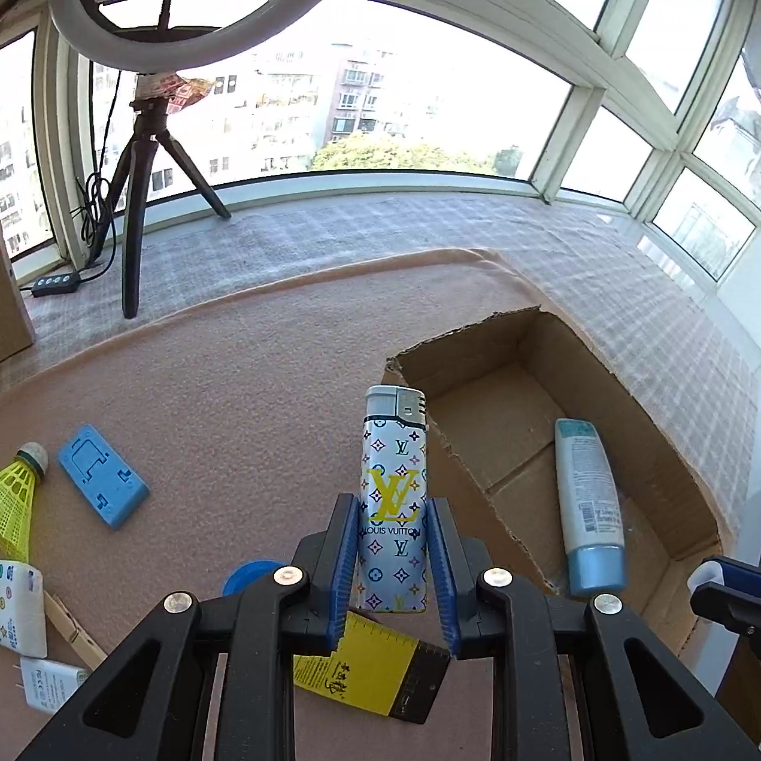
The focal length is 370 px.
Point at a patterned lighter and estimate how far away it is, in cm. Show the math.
Pixel: (391, 549)
Opposite edges: (360, 497), (425, 500)
Span in pixels = √((425 − 360)² + (500 − 497)²) = 65 px
Physical span ≈ 2.1 cm
Distance from the camera = focal length × physical span ÷ span in pixels = 370 × 2.1 ÷ 65 = 12.0 cm
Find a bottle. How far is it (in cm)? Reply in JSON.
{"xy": [591, 520], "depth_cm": 21.0}
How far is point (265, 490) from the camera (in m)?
0.21
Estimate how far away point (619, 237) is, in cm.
76.7
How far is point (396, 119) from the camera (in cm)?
44.7
